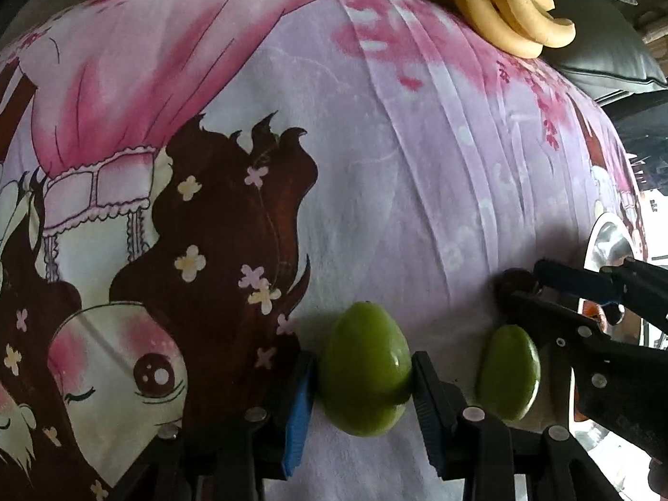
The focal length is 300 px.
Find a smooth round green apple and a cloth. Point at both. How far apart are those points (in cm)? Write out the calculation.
Smooth round green apple: pixel (366, 365), depth ≈ 10.5 cm
Cloth: pixel (214, 160), depth ≈ 11.7 cm
Gap across the image ≈ 11.2 cm
Depth gap = 11.7 - 10.5 = 1.2 cm
Total distance = √(gap across the image² + depth gap²) = √(11.2² + 1.2²) = 11.3 cm
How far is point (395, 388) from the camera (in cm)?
10.6
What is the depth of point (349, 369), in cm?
10.6
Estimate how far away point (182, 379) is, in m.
0.107
